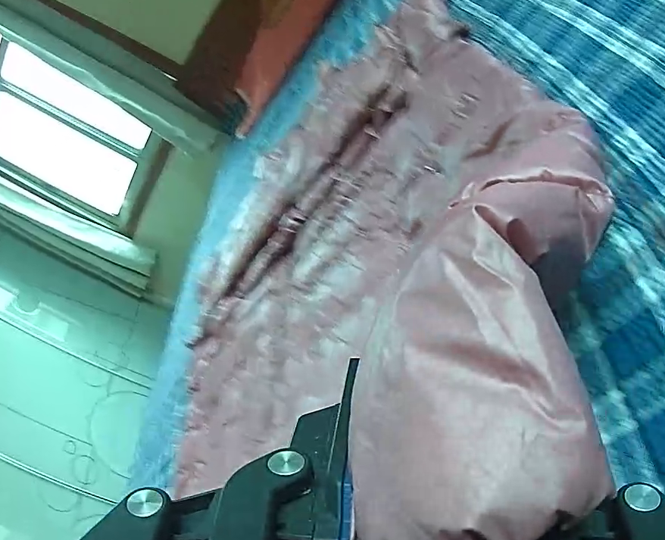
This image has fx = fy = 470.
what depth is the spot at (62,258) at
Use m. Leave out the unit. 2.76
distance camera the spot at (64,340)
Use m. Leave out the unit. 2.45
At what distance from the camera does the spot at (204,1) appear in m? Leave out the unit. 1.89
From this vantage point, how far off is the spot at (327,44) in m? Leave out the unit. 1.05
